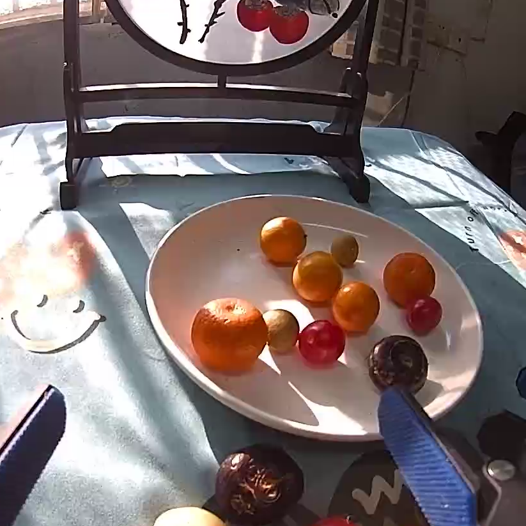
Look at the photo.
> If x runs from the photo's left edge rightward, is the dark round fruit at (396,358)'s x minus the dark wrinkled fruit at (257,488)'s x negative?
No
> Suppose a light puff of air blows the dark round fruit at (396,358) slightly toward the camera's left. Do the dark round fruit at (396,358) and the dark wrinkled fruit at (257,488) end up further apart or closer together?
Closer together
